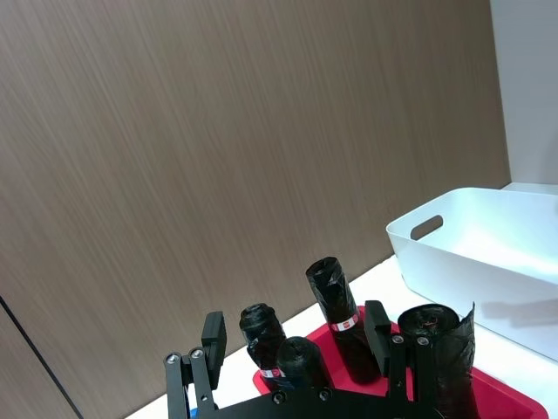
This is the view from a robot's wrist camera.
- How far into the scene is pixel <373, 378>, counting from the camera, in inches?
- Around 16.7 in.
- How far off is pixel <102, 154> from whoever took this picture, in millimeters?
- Around 464 mm.
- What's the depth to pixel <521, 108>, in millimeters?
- Around 751 mm.
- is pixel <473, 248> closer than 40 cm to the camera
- Nope.
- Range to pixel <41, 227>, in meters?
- Around 0.443 m.
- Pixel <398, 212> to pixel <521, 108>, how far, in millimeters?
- Around 374 mm.
